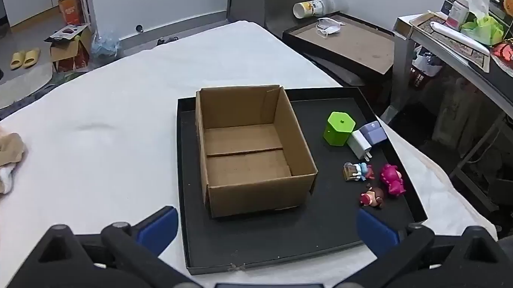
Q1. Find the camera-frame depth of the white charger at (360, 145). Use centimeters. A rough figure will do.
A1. Close to 52 cm.

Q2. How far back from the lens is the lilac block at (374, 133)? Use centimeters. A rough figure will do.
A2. 53 cm.

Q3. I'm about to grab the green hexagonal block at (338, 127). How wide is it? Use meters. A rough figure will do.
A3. My estimate is 0.05 m.

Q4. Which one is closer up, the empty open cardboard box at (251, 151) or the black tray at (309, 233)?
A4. The closer one is the black tray.

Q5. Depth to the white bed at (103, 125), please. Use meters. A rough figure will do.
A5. 0.52 m from the camera.

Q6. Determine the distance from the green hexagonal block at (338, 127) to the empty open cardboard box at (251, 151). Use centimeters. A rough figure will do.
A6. About 17 cm, straight-line.

